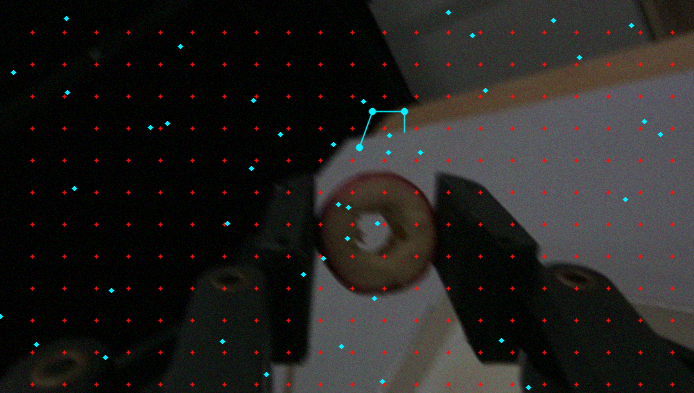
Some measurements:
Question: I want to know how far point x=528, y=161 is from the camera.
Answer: about 33.9 centimetres

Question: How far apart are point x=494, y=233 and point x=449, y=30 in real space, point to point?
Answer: about 165.1 centimetres

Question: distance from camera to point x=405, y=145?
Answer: about 50.1 centimetres

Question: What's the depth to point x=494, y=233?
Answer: about 7.3 centimetres

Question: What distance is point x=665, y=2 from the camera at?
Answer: about 120.9 centimetres

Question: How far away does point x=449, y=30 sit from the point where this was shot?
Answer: about 156.5 centimetres

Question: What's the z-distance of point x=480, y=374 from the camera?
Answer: about 22.6 centimetres

